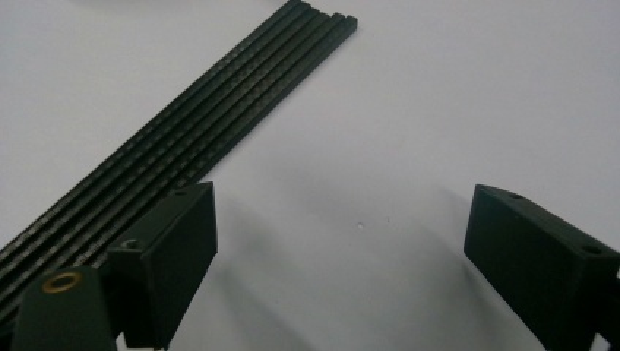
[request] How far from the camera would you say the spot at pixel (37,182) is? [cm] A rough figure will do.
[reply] Depth: 12 cm.
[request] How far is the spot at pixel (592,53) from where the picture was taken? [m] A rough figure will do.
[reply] The spot at pixel (592,53) sits about 0.15 m away.
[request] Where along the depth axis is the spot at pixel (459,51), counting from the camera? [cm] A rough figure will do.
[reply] It's 15 cm away.
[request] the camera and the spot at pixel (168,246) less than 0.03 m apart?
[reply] no
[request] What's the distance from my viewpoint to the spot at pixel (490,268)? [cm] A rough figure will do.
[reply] Roughly 8 cm.
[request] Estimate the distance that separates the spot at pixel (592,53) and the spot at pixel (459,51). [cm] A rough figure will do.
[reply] It's about 6 cm.
